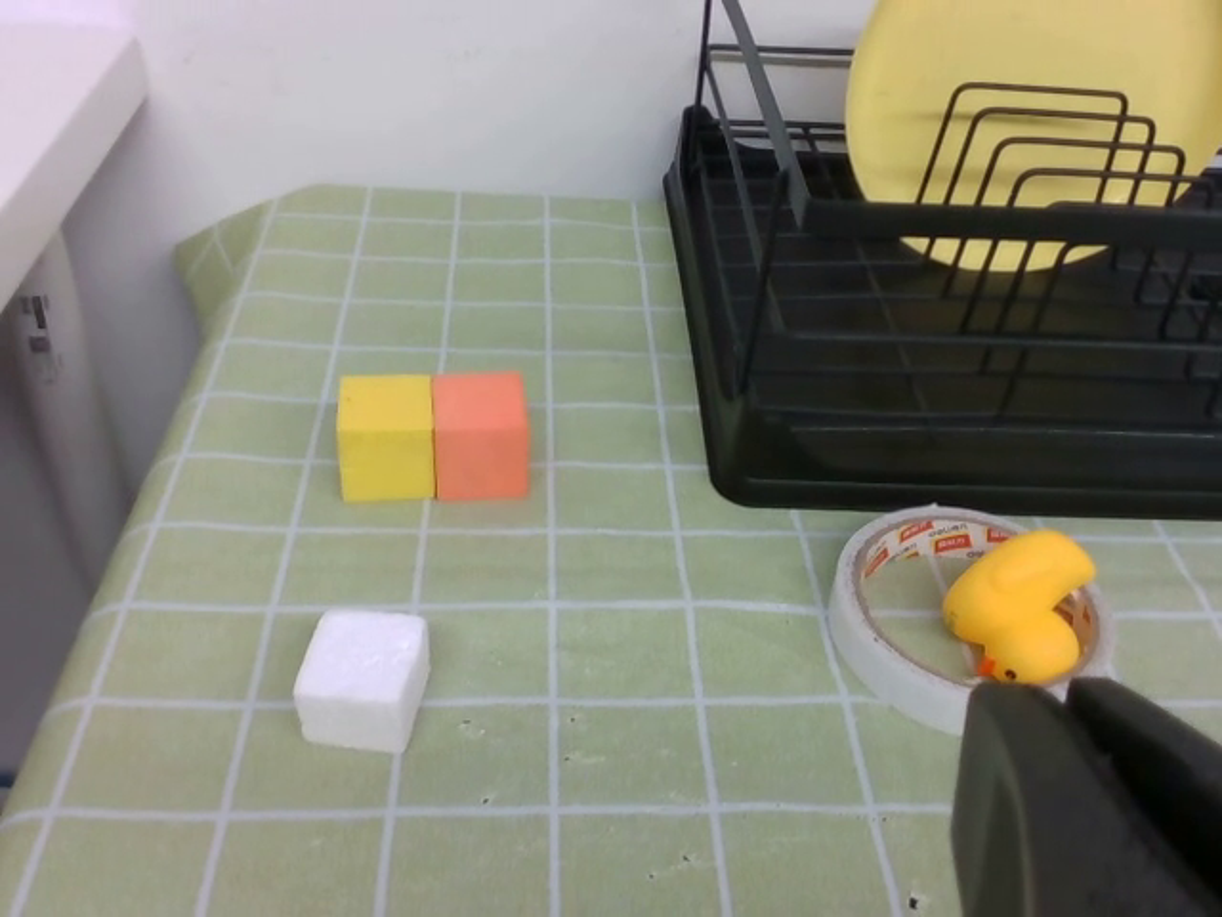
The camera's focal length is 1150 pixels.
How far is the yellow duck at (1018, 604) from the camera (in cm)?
39.9
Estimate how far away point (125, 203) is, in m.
0.721
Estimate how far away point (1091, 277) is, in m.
0.621
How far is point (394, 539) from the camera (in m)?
0.456
